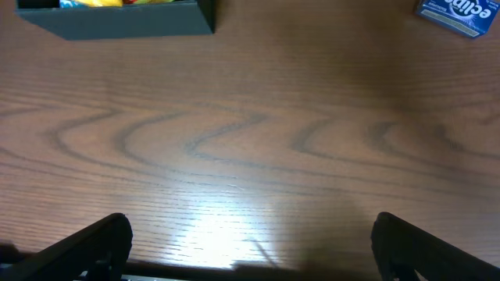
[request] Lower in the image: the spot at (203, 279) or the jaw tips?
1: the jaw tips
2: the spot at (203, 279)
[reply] 2
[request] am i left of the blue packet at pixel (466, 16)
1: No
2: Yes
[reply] 2
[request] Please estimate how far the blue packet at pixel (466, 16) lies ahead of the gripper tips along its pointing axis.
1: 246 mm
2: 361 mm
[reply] 1
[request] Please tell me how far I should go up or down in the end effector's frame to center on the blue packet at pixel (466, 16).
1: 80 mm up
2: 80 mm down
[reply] 1
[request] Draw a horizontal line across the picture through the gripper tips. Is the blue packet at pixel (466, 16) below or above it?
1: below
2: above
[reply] 2
